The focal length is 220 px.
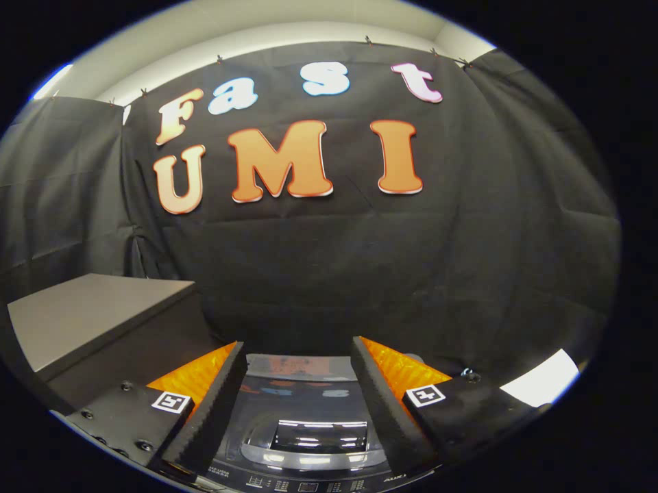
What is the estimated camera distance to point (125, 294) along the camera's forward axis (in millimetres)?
257

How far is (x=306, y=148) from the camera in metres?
0.765

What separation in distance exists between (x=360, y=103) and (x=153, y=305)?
37.92 inches

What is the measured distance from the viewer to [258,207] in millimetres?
831

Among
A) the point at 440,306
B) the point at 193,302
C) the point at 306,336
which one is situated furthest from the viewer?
the point at 306,336

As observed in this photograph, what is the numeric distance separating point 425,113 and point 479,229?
0.573 metres

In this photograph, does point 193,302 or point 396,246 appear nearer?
point 193,302

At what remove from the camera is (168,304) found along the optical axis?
26.5cm

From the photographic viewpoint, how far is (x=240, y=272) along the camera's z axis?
0.902 m

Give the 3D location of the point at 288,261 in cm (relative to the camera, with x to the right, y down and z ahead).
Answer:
(-15.9, 6.6, 86.8)

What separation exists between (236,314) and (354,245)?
2.167 ft

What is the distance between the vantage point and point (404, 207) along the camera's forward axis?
785mm

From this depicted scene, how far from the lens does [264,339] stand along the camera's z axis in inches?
38.01

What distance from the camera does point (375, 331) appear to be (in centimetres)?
88.3

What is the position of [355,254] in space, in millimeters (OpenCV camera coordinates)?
(99, 33, 835)

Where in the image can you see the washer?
[304, 445]

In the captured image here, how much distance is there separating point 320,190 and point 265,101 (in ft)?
1.704

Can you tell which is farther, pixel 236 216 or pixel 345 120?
pixel 236 216
